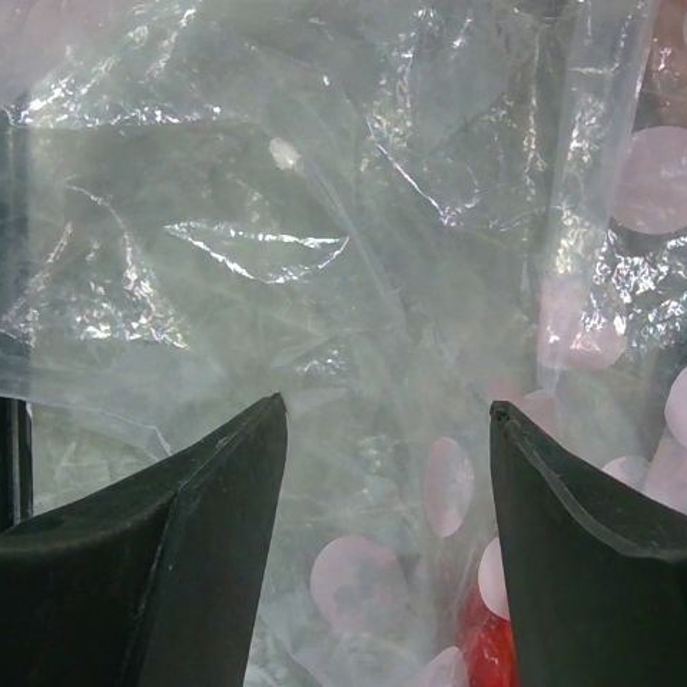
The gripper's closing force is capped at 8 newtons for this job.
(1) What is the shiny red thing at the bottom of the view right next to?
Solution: It is right next to the gripper's right-hand finger.
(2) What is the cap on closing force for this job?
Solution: The closing force is capped at 8 newtons.
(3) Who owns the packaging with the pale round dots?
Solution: The photo can't tell us who owns it.
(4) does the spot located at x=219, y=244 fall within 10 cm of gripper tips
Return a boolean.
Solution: true
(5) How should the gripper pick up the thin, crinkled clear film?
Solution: Pinch a loose fold gently and lift slowly so the film doesn't tear or slip.
